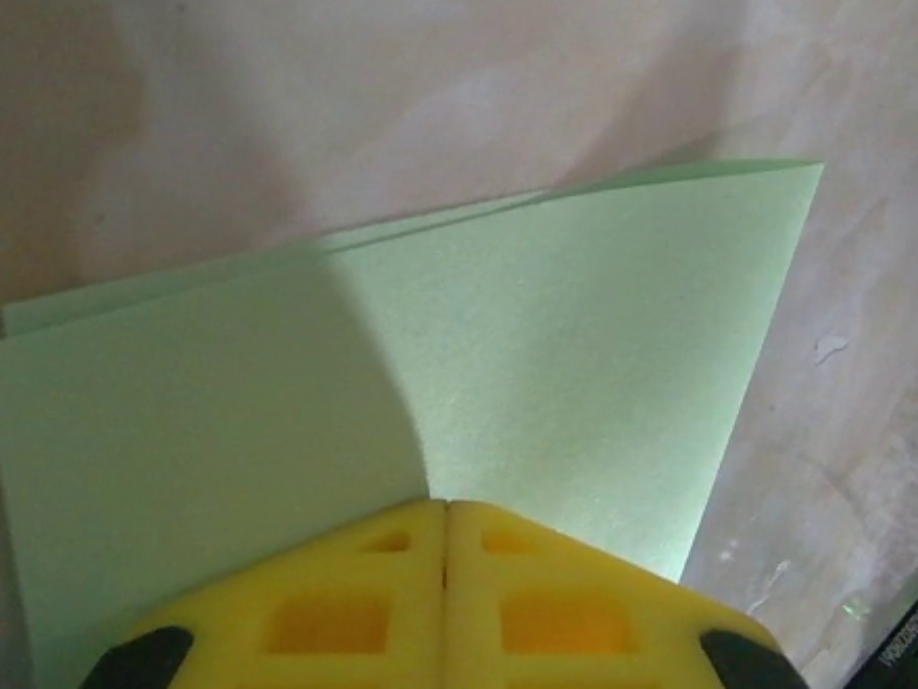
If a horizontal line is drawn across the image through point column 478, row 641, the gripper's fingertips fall above it.
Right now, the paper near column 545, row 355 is 0.024 meters from the gripper tips.
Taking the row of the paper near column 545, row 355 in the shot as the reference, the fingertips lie below it.
